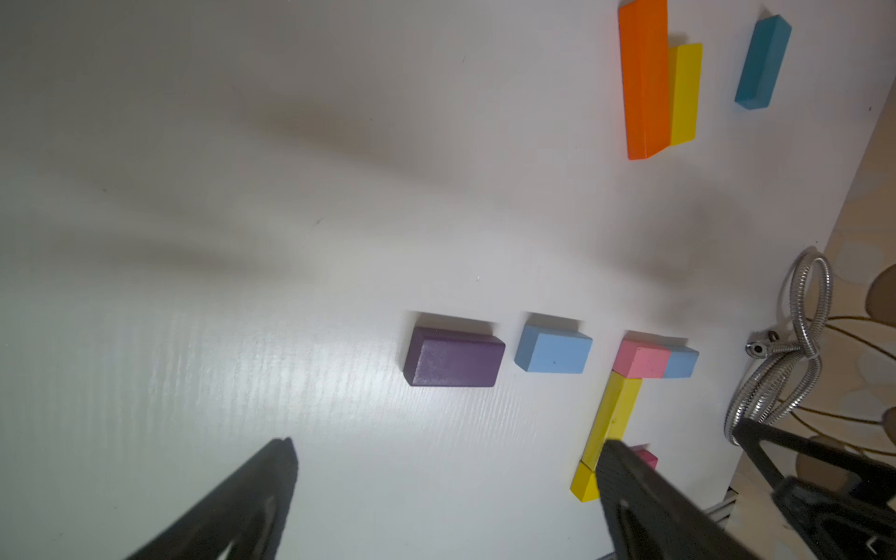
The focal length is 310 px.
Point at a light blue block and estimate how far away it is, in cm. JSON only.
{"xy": [552, 351], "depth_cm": 22.0}
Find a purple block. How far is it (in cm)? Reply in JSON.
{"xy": [452, 358], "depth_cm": 18.2}
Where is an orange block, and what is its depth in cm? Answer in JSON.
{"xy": [633, 30], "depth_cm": 19.6}
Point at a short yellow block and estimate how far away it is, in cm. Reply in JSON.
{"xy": [686, 57], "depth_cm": 21.4}
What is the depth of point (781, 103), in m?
0.32
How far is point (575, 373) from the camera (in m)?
0.24
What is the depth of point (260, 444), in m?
0.16
